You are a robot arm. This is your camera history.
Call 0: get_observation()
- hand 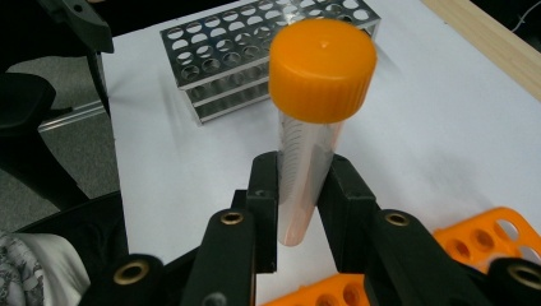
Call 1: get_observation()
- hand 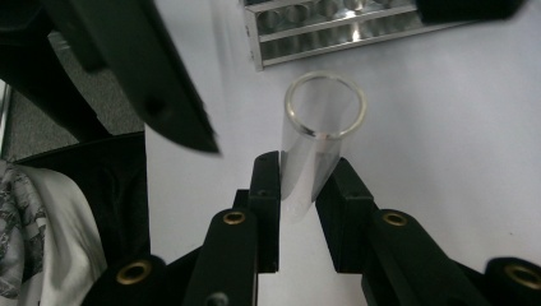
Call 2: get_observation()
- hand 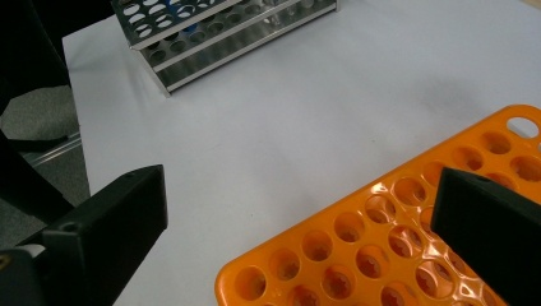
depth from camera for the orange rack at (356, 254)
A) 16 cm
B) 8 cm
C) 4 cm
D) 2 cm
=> A)
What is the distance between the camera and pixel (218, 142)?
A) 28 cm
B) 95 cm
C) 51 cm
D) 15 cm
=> A)
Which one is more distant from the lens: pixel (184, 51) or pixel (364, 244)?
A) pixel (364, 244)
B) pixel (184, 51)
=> B)
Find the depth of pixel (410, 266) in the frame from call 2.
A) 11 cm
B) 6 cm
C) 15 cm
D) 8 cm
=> C)
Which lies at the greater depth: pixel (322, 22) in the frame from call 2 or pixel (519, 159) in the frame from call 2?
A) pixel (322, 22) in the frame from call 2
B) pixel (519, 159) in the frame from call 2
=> A)
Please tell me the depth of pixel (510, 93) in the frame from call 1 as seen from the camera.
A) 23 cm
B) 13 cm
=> A)
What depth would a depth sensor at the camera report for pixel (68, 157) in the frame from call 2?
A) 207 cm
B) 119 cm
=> B)
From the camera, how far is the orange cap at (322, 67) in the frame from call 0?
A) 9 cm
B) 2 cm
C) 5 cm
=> C)
